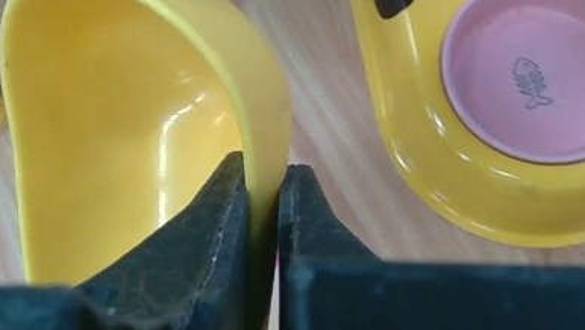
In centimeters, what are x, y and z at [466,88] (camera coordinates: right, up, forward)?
(11.4, 5.0, 42.3)

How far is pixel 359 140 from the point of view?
454mm

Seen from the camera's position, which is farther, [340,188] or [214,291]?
[340,188]

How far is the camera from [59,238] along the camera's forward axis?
156mm

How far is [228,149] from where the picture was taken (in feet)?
0.507

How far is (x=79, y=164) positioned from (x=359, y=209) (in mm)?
305

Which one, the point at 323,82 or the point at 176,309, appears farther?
the point at 323,82

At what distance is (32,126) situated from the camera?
0.143 meters

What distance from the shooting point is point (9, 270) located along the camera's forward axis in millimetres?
461

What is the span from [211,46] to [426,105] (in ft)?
1.039

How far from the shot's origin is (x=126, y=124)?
155 millimetres

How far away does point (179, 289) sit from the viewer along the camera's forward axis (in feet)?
0.260

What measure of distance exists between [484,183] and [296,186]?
30.4 cm

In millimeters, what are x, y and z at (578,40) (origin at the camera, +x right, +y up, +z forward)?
(193, 84, 431)

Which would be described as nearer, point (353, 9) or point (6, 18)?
point (6, 18)

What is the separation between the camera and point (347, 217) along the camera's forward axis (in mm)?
442
